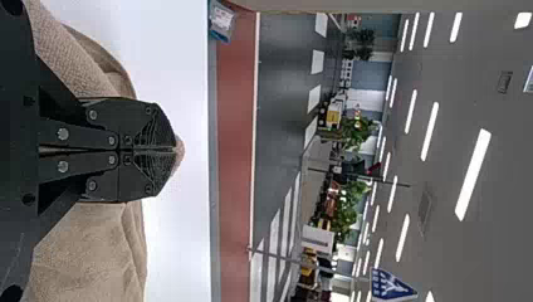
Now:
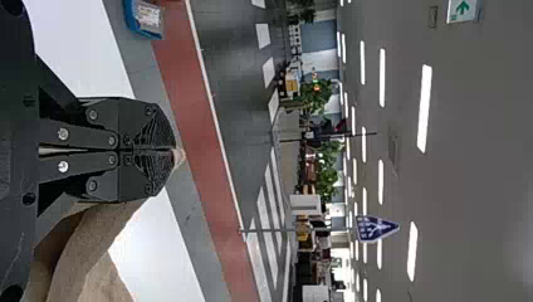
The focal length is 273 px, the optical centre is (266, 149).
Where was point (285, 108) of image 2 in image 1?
[321, 138]
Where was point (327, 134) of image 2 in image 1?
[356, 173]
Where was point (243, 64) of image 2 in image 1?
[292, 85]
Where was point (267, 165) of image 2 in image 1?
[289, 189]
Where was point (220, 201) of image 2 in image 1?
[237, 214]
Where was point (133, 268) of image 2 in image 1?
[157, 280]
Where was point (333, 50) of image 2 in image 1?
[382, 93]
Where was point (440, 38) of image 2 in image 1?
[508, 105]
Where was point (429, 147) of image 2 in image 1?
[469, 217]
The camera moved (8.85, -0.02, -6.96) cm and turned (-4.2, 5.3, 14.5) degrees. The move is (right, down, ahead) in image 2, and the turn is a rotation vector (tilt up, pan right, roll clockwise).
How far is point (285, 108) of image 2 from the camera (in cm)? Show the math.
Match in image 1: (321, 138)
Lens distortion: small
Corrected for the turn = (321, 138) rotated by (4.2, -5.3, -14.5) degrees = (289, 108)
Disparity in x = 289 - 285 = 4 px, too small to triangulate
Estimated depth ≈ 889.1 cm
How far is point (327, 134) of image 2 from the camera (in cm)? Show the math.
Match in image 1: (356, 173)
Lens distortion: small
Corrected for the turn = (356, 173) rotated by (4.2, -5.3, -14.5) degrees = (329, 133)
Disparity in x = 329 - 327 = 2 px, too small to triangulate
Estimated depth ≈ 679.2 cm
